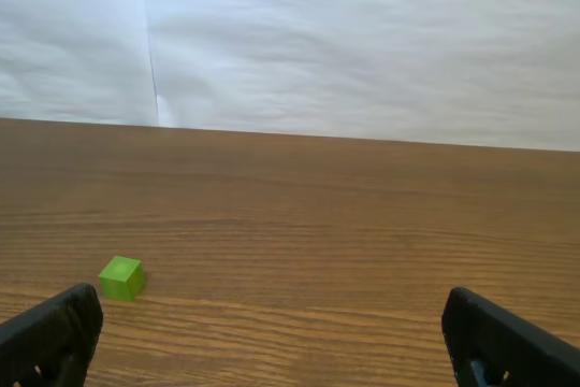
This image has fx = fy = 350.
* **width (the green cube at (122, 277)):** 4cm
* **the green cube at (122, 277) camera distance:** 30cm
